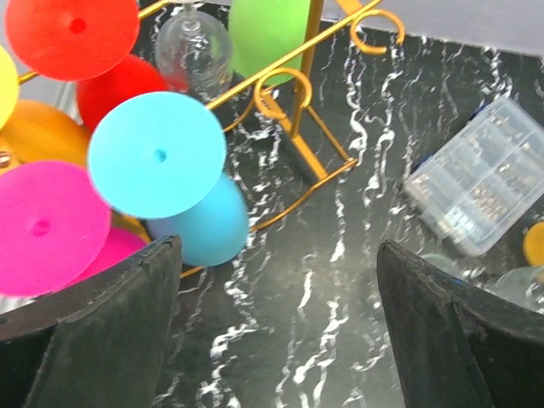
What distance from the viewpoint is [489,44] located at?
64.3cm

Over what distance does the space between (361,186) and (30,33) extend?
439 millimetres

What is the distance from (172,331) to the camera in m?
0.533

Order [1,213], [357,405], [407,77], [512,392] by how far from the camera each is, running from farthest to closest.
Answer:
[407,77] → [357,405] → [1,213] → [512,392]

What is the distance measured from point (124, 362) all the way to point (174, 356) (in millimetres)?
460

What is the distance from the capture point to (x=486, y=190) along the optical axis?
548 mm

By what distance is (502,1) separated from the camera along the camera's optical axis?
56.4cm

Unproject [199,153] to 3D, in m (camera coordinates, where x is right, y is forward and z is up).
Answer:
(-0.040, 0.232, 0.028)

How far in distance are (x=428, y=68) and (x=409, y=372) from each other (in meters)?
0.614

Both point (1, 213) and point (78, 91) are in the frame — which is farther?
point (78, 91)

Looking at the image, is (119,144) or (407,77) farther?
(407,77)

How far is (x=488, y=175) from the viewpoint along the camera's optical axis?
552mm

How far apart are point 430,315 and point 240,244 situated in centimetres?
28.2

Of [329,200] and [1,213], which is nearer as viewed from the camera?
[1,213]

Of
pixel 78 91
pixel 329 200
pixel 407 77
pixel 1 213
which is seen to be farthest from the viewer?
pixel 407 77

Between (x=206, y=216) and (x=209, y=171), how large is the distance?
0.083 m

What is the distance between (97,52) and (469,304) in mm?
240

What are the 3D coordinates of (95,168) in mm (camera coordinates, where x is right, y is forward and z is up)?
(-95, 229, 19)

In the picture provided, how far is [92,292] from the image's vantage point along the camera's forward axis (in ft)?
0.312

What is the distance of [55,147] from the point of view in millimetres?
307

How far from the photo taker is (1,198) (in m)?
0.225

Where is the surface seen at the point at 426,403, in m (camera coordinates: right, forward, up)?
(0.037, 0.099, -0.048)

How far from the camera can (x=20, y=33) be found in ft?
0.793
